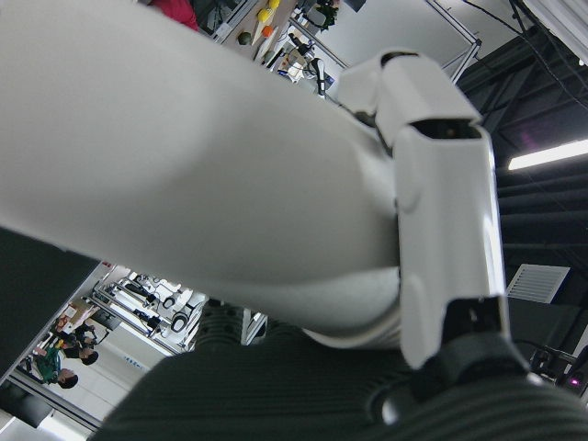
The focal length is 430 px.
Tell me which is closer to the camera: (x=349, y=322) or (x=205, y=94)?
(x=205, y=94)

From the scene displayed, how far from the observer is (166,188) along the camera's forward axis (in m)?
0.104

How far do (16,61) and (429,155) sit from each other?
94mm

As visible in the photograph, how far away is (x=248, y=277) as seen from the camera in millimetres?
119

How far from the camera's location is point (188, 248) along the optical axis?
11.3 cm

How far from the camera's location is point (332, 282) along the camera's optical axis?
0.119 metres

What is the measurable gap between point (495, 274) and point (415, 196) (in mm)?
24

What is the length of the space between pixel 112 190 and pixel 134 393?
0.052 m

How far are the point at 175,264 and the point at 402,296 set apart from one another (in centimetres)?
6.2

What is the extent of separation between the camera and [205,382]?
0.358 feet

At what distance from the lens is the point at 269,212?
111 mm

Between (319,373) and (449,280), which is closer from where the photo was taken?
(449,280)

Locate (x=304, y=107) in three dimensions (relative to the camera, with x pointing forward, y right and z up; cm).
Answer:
(11.6, 0.3, 3.2)

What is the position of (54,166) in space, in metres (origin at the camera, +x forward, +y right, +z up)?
(0.099, -0.056, 0.013)

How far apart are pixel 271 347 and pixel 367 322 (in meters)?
0.030

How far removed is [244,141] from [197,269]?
0.039 metres

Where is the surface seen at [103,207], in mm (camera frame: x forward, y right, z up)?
(105, -47, 4)

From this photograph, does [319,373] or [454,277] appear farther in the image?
[319,373]

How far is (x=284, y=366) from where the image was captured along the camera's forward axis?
0.116m

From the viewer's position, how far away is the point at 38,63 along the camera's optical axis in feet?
0.306

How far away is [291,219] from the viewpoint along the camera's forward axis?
0.112 meters
